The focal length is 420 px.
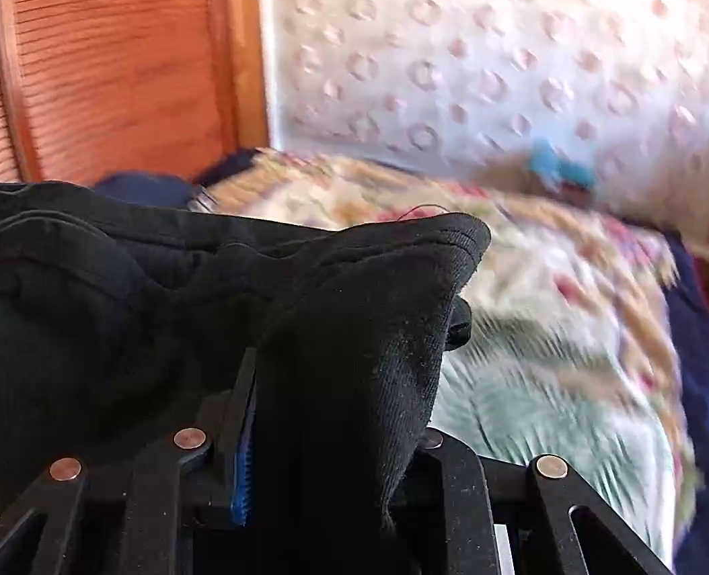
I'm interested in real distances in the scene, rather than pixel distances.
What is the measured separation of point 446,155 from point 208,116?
44.90 inches

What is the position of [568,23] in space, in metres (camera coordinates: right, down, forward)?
(0.921, -1.050, 1.321)

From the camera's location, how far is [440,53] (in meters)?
1.620

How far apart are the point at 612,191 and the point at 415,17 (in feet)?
3.833

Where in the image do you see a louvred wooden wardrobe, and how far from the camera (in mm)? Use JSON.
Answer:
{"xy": [8, 19], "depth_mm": 482}

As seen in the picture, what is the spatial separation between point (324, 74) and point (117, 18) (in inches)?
50.51

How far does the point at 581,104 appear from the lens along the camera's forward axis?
4.891ft

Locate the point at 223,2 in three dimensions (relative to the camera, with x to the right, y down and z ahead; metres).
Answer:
(-0.380, -0.871, 1.027)

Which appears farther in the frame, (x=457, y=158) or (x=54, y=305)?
(x=457, y=158)

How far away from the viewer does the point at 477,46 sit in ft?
5.041

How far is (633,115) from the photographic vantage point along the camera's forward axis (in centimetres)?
140.5

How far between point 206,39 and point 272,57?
38.28 inches

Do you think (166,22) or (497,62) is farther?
(497,62)

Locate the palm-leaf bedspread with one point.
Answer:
(546,402)

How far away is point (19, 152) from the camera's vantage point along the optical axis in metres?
0.641

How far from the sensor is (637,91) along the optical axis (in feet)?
4.396

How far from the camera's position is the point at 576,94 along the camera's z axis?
1477 millimetres

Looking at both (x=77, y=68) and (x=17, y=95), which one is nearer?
(x=17, y=95)

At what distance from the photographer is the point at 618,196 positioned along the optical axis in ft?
5.294
